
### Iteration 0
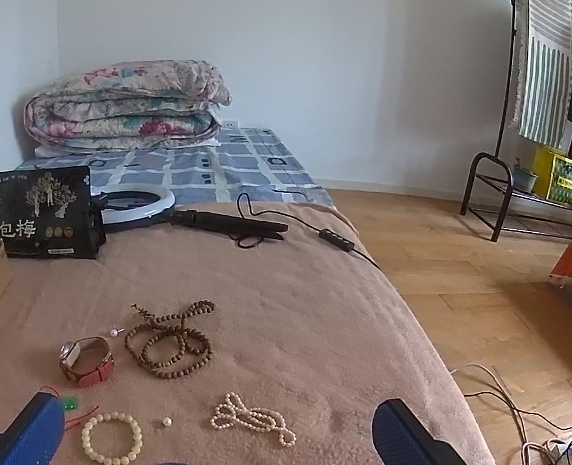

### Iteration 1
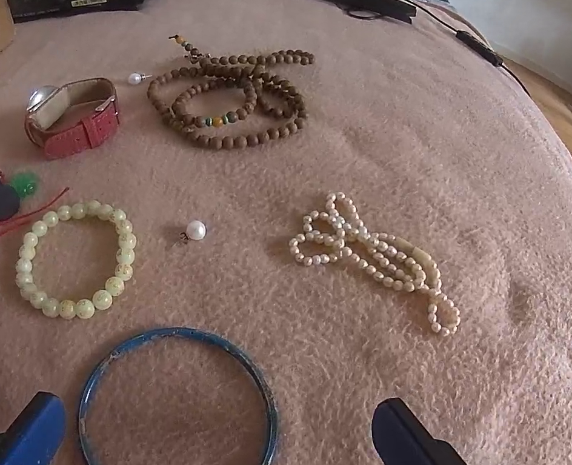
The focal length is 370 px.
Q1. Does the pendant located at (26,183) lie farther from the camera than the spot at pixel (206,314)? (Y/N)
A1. Y

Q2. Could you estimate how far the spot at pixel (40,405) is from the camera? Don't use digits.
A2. eight centimetres

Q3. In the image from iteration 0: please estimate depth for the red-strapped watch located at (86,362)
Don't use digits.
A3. thirty-four centimetres

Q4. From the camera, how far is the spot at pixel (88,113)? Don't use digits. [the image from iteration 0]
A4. one hundred fifteen centimetres

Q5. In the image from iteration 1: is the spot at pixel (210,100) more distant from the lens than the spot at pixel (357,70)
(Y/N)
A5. N

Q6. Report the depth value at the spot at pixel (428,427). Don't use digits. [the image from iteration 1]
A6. twelve centimetres

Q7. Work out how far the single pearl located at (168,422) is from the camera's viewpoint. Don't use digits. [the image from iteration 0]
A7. thirty centimetres

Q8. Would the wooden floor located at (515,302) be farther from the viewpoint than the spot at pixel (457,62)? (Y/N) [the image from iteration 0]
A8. N

